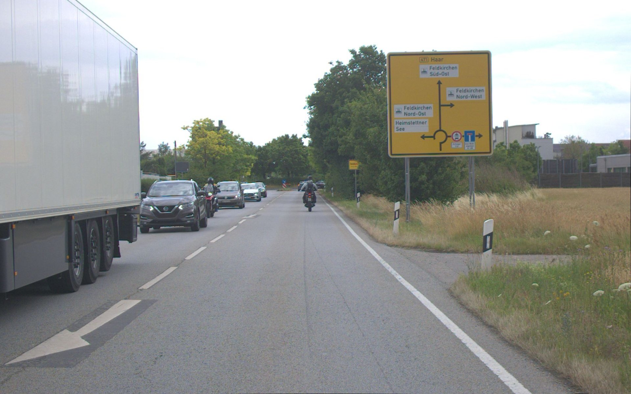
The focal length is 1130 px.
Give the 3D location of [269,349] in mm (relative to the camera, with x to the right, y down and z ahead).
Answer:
(-383, 1377, 9941)

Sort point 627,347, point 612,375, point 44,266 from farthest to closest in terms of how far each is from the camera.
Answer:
1. point 44,266
2. point 627,347
3. point 612,375

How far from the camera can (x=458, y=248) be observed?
25581mm

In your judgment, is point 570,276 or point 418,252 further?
point 418,252

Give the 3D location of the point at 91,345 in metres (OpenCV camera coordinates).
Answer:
(-2.04, 1.39, 10.31)

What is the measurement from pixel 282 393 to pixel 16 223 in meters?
4.83

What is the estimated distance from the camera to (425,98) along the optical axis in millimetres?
37721

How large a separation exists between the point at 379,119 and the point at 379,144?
5.23ft

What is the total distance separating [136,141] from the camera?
19.6m

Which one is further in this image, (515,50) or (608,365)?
(515,50)

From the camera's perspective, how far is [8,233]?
41.0ft

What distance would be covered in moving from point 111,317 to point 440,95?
1045 inches

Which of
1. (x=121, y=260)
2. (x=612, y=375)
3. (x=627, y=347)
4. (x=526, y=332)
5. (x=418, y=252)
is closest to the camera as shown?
(x=612, y=375)

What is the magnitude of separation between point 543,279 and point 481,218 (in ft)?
41.9

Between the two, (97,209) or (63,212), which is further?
(97,209)

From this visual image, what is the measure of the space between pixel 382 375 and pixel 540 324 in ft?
8.94

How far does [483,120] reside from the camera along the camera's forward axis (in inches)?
1486

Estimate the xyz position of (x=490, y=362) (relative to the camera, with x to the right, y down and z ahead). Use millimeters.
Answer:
(1463, 1395, 9302)

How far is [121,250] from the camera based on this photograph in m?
18.5

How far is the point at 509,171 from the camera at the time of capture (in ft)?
247

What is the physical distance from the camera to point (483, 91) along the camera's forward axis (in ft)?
124

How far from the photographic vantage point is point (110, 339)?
10781 millimetres

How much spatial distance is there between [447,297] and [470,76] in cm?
2404
